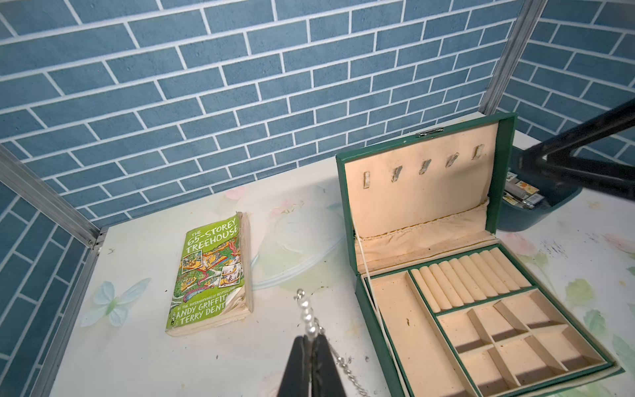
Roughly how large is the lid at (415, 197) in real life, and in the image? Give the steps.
Physical size: about 22.8 cm
Endpoints: (344, 213), (505, 178)
Size in pixels = sqrt((505 - 344)^2 + (213 - 178)^2) = 165 px
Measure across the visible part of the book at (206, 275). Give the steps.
Physical size: about 19.5 cm
Endpoints: (204, 225), (209, 327)
Size in pixels = sqrt((209 - 204)^2 + (327 - 225)^2) = 102 px
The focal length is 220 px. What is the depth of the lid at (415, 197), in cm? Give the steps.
Depth = focal length * physical size / size in pixels = 220 * 22.8 / 165 = 30.4 cm
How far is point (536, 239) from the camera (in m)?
0.41
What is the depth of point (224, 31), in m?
0.41
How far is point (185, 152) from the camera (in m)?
0.52
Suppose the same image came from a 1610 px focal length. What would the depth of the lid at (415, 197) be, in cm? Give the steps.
Depth = focal length * physical size / size in pixels = 1610 * 22.8 / 165 = 222.5 cm
